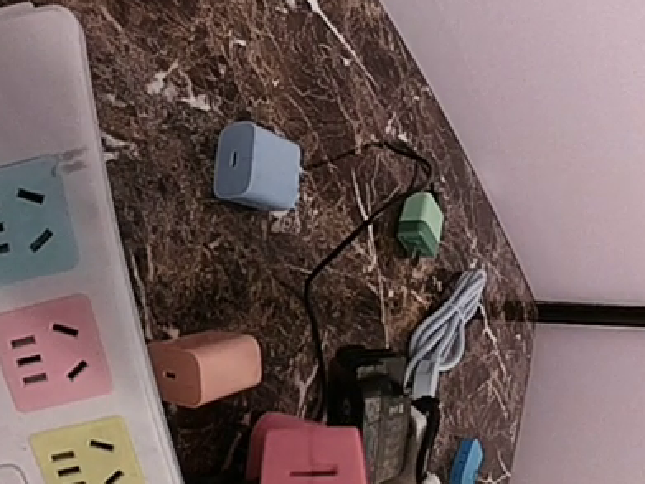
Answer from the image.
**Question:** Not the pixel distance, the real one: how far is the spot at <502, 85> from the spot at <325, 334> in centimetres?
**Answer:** Approx. 34.6cm

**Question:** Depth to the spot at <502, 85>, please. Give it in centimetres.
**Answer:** Approx. 56.7cm

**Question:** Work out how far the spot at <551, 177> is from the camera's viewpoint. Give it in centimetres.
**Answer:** Approx. 68.0cm

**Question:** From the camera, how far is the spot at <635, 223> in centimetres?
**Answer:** Approx. 70.8cm

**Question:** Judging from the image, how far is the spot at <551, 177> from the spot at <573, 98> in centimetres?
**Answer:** Approx. 14.9cm

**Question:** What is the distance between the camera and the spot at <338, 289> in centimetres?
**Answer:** Approx. 41.0cm

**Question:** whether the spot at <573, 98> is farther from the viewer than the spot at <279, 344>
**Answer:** Yes

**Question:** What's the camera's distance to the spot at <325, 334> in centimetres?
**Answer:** Approx. 39.3cm

